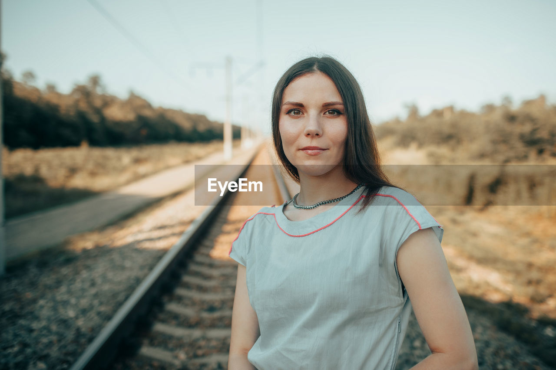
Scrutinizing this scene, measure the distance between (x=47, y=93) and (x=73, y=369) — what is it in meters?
34.6

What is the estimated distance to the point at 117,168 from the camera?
1961cm

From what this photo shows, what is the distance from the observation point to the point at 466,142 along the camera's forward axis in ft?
45.0

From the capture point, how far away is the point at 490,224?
823 cm

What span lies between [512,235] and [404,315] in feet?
26.6

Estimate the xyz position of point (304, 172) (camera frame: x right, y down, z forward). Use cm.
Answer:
(11, -5, 135)

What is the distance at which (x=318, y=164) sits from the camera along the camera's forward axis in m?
1.27

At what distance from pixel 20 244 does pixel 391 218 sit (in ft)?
26.5

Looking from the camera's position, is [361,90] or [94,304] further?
[94,304]

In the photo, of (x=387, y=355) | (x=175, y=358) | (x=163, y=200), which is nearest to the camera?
(x=387, y=355)

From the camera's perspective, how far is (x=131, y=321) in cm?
322

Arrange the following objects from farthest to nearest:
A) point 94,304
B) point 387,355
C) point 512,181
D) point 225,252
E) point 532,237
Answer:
point 512,181, point 532,237, point 225,252, point 94,304, point 387,355

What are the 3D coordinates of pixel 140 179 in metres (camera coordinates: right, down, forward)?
(-7.04, -0.27, 16.05)

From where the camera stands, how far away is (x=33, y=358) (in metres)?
3.01

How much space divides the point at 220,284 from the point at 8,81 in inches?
1150

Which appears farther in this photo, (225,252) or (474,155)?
(474,155)

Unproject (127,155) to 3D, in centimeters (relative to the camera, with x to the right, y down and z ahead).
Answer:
(-1172, -233, 2450)

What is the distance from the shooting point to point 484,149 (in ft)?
38.4

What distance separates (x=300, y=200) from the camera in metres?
1.52

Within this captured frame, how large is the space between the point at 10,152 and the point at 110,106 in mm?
23909

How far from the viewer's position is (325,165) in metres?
1.27

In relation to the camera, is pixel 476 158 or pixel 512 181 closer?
pixel 512 181

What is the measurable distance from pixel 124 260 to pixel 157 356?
9.40 feet
